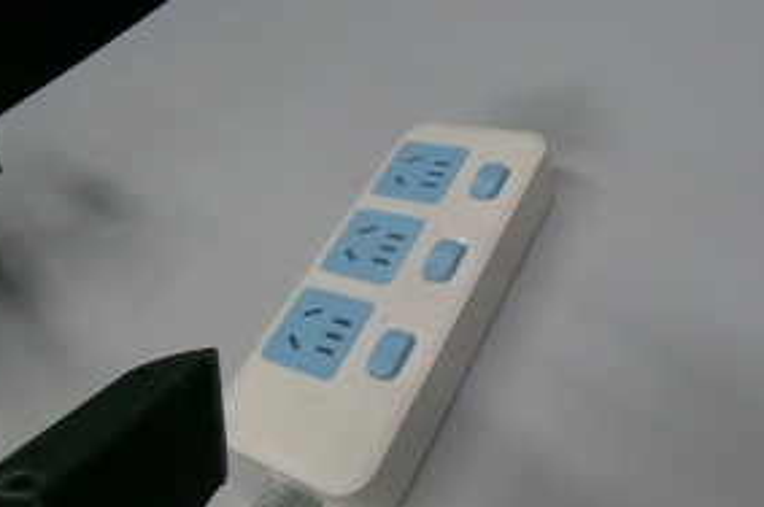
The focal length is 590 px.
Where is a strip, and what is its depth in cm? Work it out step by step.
Location: (395, 303)
Endpoints: (261, 343), (435, 430)
Apparent size = √((435 - 261)² + (430 - 343)²) = 195 px
Real size ≈ 7.3 cm
Distance = focal length × real size / apparent size = 590 × 7.3 / 195 = 22.1 cm
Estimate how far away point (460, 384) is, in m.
0.221
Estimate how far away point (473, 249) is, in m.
0.219
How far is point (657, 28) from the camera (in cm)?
30.8
